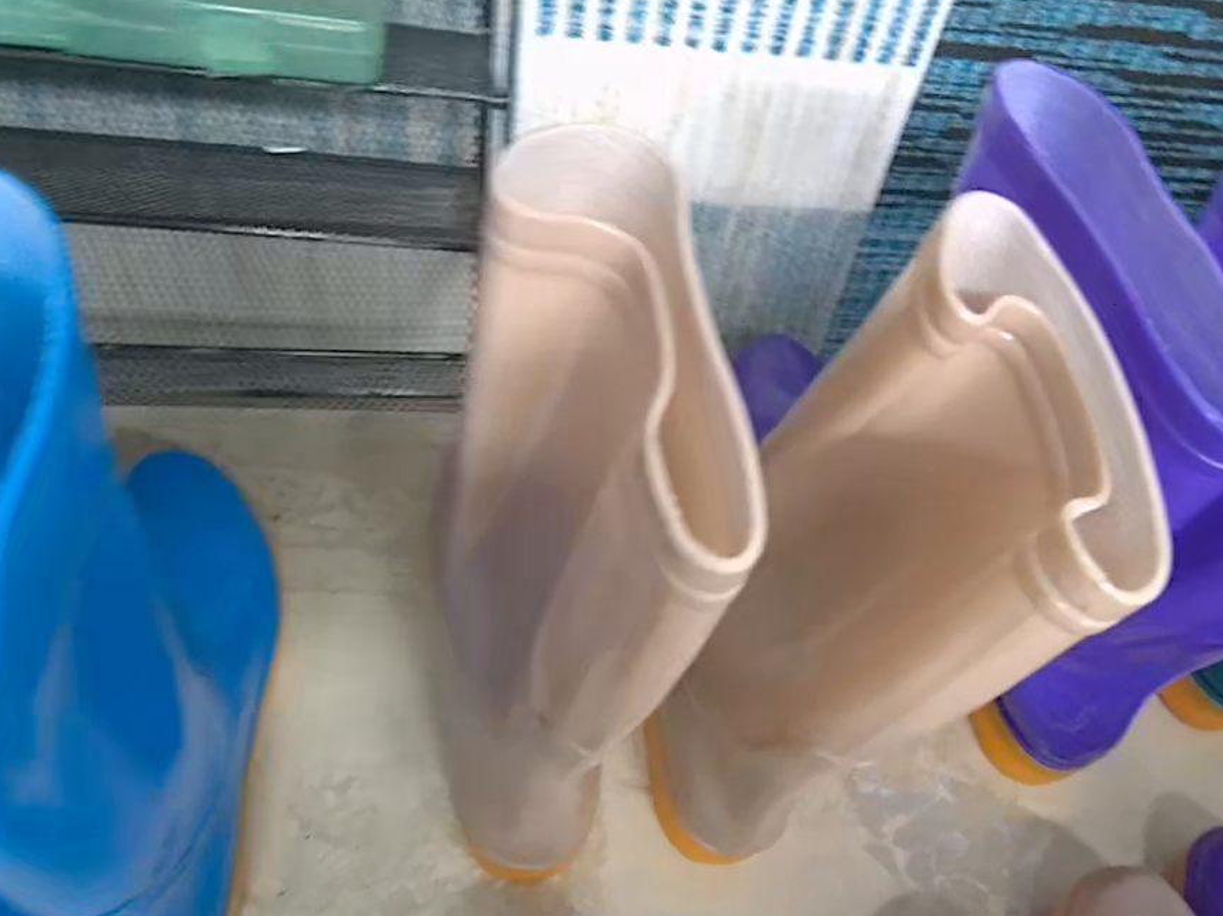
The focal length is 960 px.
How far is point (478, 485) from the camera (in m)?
0.337
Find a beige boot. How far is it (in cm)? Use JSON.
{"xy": [574, 414], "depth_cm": 29.6}
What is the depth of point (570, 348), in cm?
29.3
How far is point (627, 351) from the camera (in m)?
0.273
